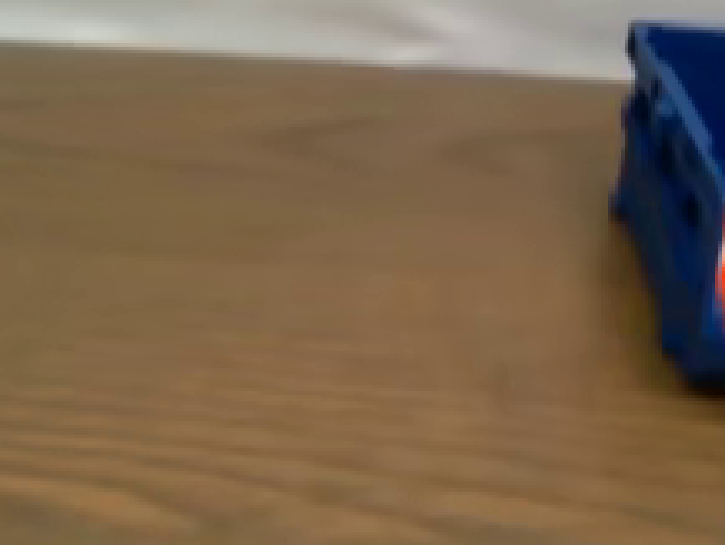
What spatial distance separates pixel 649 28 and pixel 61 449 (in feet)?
0.940

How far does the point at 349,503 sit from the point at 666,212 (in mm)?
162

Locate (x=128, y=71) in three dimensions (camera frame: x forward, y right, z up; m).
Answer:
(0.571, -0.123, 0.106)

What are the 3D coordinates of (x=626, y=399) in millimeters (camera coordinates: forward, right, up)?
(377, 92, -44)

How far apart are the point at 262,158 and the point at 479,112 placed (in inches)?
4.93

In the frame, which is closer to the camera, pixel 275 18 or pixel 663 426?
pixel 663 426

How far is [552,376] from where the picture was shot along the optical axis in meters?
0.385

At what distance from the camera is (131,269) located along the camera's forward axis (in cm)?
42.3

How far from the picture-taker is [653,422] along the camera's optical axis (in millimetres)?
368

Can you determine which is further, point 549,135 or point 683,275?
point 549,135

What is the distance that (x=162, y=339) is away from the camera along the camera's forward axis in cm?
38.8

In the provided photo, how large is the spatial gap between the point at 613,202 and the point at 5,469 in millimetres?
283

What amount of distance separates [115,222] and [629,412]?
22.0 centimetres

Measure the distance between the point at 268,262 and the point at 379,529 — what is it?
14.4 cm

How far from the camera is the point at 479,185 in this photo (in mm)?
495

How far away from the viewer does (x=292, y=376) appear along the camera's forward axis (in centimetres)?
37.6

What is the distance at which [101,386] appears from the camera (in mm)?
365

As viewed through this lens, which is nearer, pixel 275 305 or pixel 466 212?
pixel 275 305

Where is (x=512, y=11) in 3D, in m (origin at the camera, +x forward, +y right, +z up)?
(0.570, 0.080, 0.138)

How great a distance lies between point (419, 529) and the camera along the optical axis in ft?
1.057

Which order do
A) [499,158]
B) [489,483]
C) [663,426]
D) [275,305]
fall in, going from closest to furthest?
[489,483]
[663,426]
[275,305]
[499,158]

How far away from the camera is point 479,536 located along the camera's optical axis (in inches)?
12.63

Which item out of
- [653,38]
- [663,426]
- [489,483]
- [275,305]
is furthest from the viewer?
[653,38]
